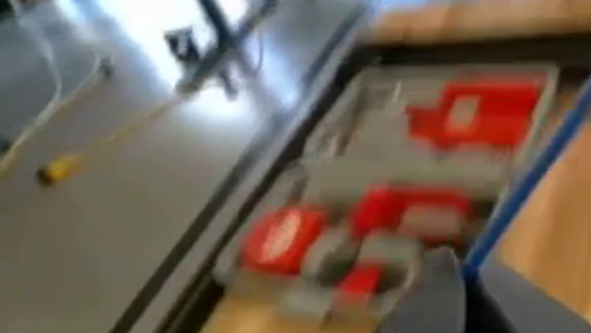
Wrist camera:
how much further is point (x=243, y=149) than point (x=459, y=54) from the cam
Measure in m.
1.630
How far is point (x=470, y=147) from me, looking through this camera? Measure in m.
0.440
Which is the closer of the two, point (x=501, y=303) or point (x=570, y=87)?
point (x=501, y=303)
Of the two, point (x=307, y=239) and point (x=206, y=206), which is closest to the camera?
point (x=307, y=239)
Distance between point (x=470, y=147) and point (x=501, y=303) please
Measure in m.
0.376
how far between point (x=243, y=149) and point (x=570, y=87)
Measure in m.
1.776
